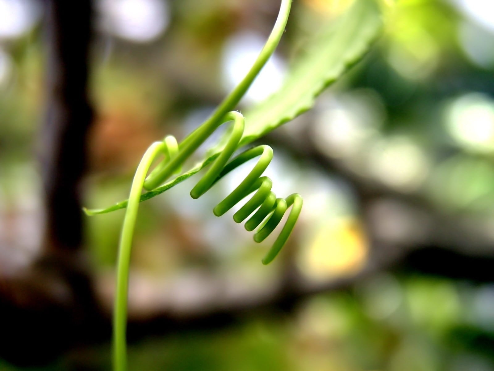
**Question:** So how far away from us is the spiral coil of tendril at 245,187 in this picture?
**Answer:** Around 11.3 cm.

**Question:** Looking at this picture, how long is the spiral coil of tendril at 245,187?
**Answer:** Around 2.5 cm.

